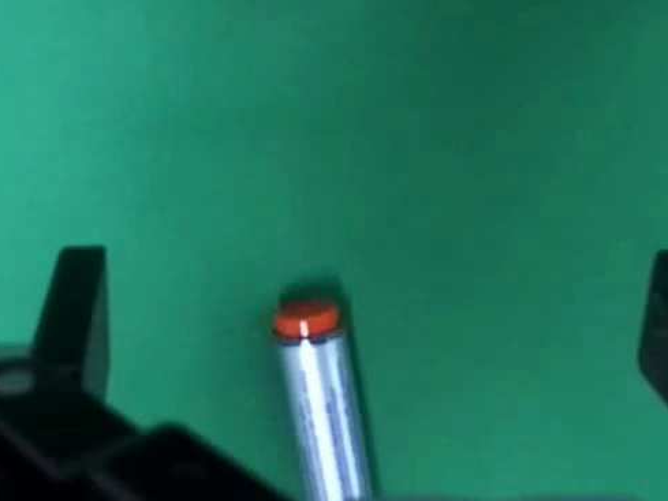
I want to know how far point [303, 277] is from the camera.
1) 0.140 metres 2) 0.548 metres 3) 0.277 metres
3
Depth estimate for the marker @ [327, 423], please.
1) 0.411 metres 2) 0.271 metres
2
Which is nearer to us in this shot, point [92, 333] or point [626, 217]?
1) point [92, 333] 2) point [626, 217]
1
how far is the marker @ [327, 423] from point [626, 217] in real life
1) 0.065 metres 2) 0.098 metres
2
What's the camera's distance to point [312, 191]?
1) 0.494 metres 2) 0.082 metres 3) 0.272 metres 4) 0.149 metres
3
